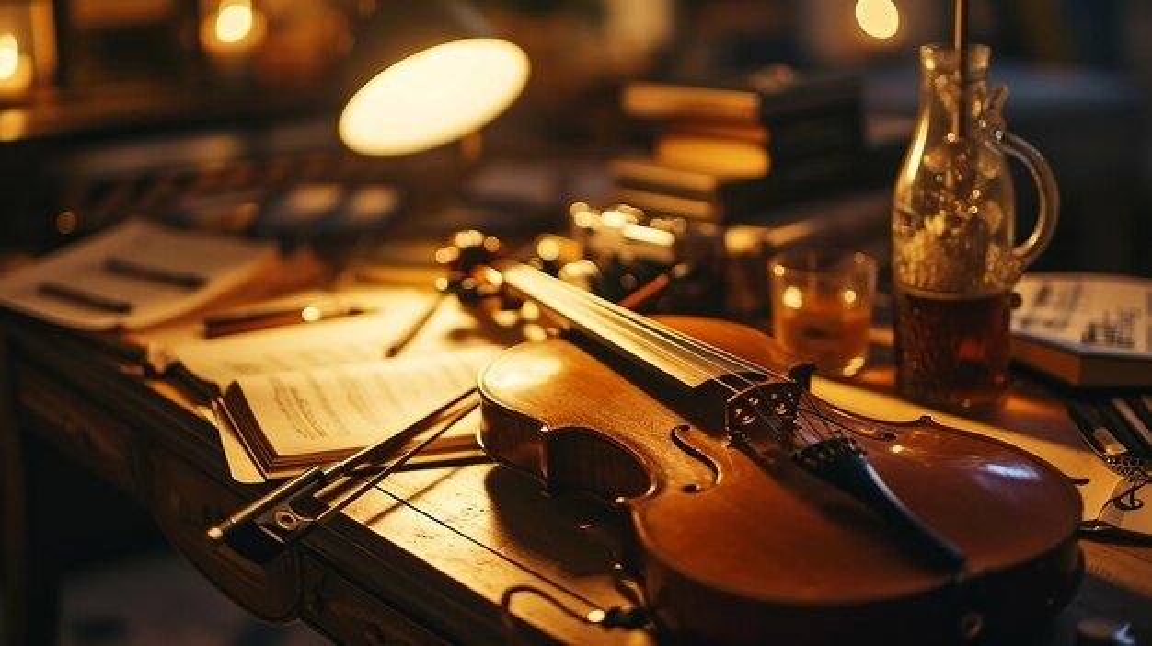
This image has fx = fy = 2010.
**Question:** How much distance separates the camera from the violin bridge? A rough figure will do.
**Answer:** 100 centimeters

**Question:** Compute the depth of the glass pitcher in camera coordinates. A rough figure will do.
**Answer:** 113 centimeters

**Question:** Straight-line distance, the glass pitcher at x=959, y=236 to the violin bridge at x=762, y=411? A rough figure will do.
**Answer:** 20 centimeters

**Question:** how long is the glass pitcher
A rough figure will do.
**Answer:** 20 centimeters

